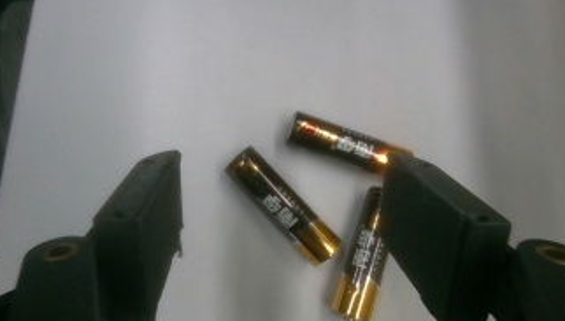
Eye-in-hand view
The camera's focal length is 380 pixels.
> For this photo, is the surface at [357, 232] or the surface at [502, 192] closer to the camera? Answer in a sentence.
The surface at [357, 232] is closer to the camera.
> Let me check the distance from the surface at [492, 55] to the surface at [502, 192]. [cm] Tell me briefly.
Just about 6.4 cm.
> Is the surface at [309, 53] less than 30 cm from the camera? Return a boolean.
True
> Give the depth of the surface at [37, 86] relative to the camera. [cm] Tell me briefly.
13.8 cm from the camera.
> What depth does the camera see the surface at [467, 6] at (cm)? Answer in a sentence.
That's 18.8 cm.
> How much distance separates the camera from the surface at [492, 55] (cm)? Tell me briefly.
Close to 18.5 cm.
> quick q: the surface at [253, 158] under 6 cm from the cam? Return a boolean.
False
